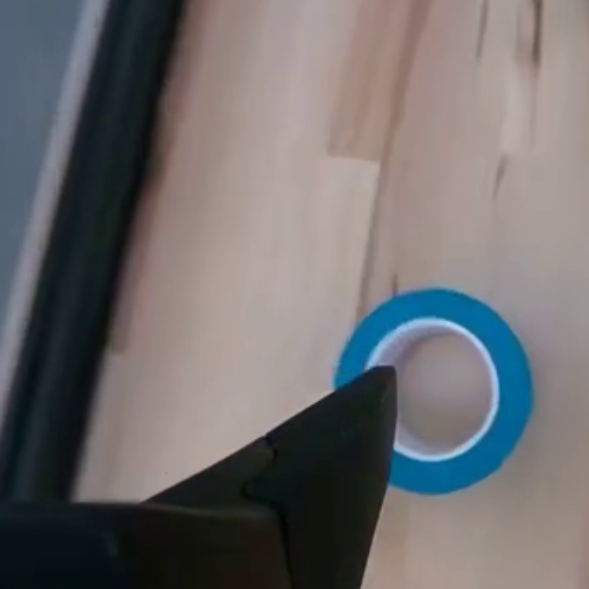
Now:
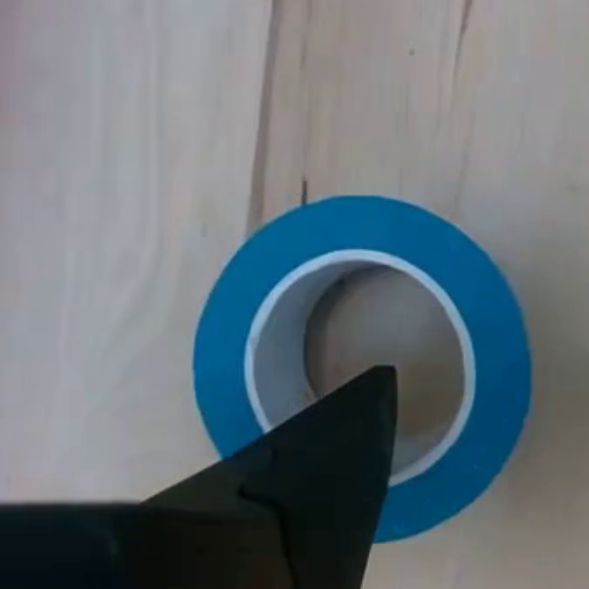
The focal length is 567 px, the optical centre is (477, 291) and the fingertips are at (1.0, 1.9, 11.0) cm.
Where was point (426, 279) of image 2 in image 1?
[470, 335]
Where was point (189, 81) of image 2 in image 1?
[324, 216]
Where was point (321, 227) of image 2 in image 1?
[406, 307]
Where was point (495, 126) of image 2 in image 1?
[517, 248]
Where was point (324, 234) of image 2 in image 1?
[408, 311]
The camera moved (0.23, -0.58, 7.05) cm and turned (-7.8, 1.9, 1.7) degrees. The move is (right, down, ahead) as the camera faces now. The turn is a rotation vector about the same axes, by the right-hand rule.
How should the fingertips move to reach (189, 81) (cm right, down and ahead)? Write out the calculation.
In image 1: (324, 216)
Lens distortion: small
With the camera's turn undone = (324, 216) rotated by (7.8, -1.9, -1.7) degrees = (296, 139)
Disparity in x = 296 - 189 = 107 px
Pixels from centre = 296 - 477 = -181 px
Depth = (focal length · move right - pixels from centre · move ahead) / disparity = (567 · 0.23 - (-181) · 7.05) / 107 = (130.41 - (-1276.05)) / 107 = 1406.46 / 107 = 13.1 cm
Right of the camera = (x - centre x) · depth / focal length = (189 - 477) · 13.1 / 567 = -6.7 cm
Down from the camera = (y - centre y) · depth / focal length = (81 - 291) · 13.1 / 567 = -4.9 cm
From the fingertips = (right, down, depth) - fingertips = (-6.7, -4.9, 13.1) - (1.0, 1.9, 11.0) = (-7.7, -6.8, 2.1) cm
Between the fingers? no
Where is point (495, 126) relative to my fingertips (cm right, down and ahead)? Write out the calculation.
In image 1: (517, 248)
Lens distortion: small
With the camera's turn undone = (517, 248) rotated by (7.8, -1.9, -1.7) degrees = (496, 168)
Disparity in y = 168 - 126 = 42 px
Pixels from centre = 168 - 291 = -123 px
Depth = (focal length · move down - pixels from centre · move ahead) / disparity = (567 · (-0.58) - (-123) · 7.05) / 42 = (-328.86 - (-867.15)) / 42 = 538.29 / 42 = 12.8 cm
Right of the camera = (x - centre x) · depth / focal length = (495 - 477) · 12.8 / 567 = 0.4 cm
Down from the camera = (y - centre y) · depth / focal length = (126 - 291) · 12.8 / 567 = -3.7 cm
From the fingertips = (right, down, depth) - fingertips = (0.4, -3.7, 12.8) - (1.0, 1.9, 11.0) = (-0.6, -5.6, 1.8) cm
Between the fingers? no
